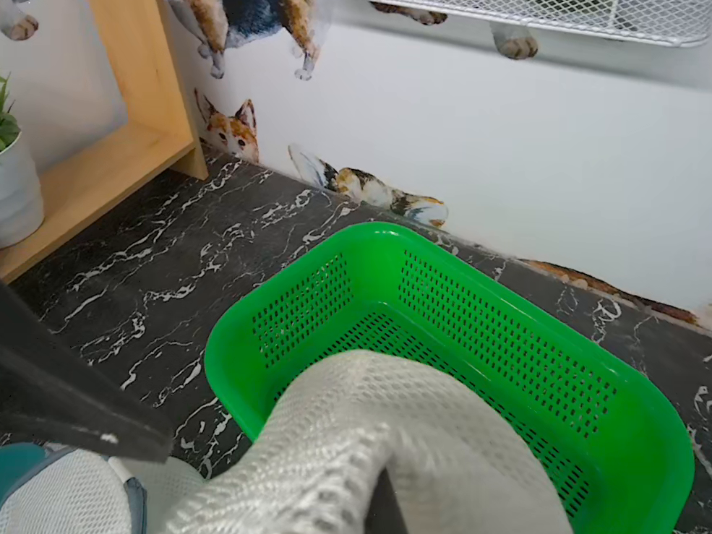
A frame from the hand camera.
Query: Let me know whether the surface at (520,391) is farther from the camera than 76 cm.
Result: No.
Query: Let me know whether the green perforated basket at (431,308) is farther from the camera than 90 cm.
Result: No.
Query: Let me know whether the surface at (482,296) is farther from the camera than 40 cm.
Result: Yes.
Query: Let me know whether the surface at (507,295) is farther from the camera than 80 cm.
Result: No.
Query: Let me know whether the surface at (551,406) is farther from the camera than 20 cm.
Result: Yes.
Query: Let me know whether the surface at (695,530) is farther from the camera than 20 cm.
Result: Yes.
